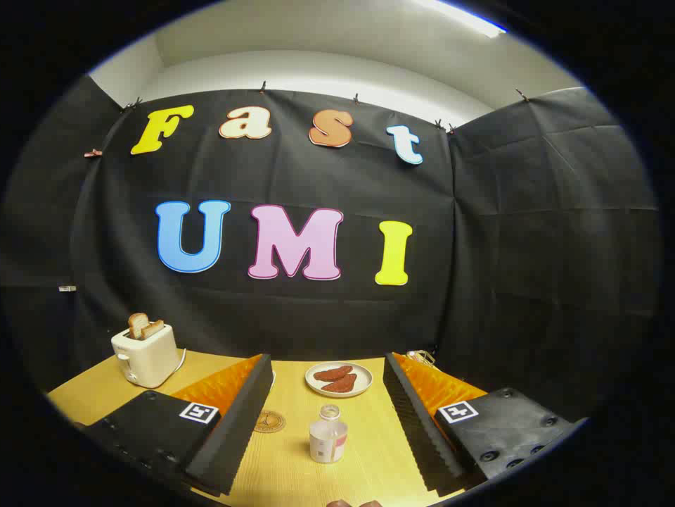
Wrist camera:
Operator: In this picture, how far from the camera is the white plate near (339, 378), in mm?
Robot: 587 millimeters or so.
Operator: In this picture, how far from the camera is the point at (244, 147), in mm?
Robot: 815 millimeters or so.
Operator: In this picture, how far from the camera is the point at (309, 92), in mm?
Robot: 899 millimeters or so.
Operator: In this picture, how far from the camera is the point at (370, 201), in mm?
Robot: 935 millimeters or so.
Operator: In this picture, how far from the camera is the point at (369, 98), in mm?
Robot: 1001 millimeters or so.
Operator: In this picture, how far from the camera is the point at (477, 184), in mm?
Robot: 959 millimeters or so.
